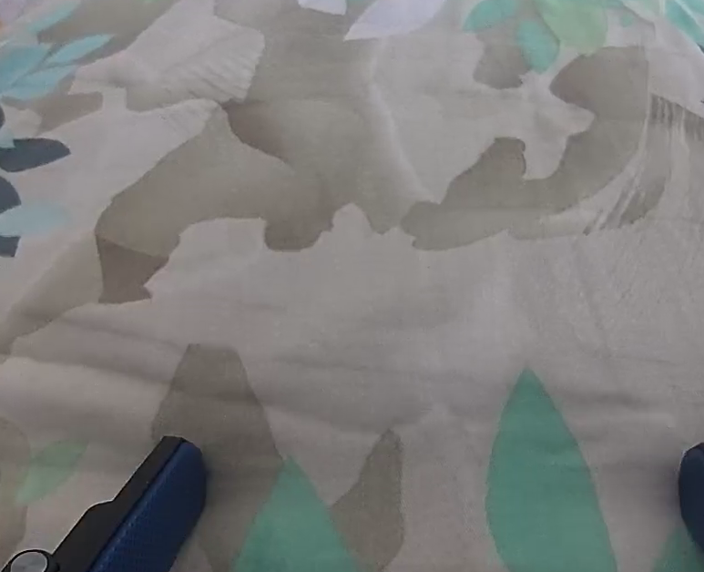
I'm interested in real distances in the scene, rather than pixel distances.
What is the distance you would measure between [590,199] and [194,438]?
0.378ft

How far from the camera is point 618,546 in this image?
89 millimetres

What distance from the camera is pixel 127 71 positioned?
0.19 meters

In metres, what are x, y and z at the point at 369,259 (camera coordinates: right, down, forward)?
(0.004, -0.006, 0.134)

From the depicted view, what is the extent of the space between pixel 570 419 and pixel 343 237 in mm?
69

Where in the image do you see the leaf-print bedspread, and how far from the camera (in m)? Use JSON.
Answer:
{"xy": [448, 248], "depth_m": 0.134}

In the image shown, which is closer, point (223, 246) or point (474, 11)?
point (223, 246)

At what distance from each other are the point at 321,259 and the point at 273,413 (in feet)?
0.13

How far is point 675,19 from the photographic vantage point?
0.629ft

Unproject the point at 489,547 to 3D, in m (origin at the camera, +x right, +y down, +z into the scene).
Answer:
(0.024, 0.049, 0.094)

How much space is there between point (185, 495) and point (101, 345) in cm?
4.8

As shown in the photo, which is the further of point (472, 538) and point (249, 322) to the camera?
point (249, 322)

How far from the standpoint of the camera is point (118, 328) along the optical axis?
130 mm

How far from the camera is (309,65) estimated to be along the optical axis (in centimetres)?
18.1

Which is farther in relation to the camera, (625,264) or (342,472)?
(625,264)

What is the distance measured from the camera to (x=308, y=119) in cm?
16.6

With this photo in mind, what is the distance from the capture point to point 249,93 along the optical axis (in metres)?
0.18

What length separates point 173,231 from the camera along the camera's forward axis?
0.15 meters
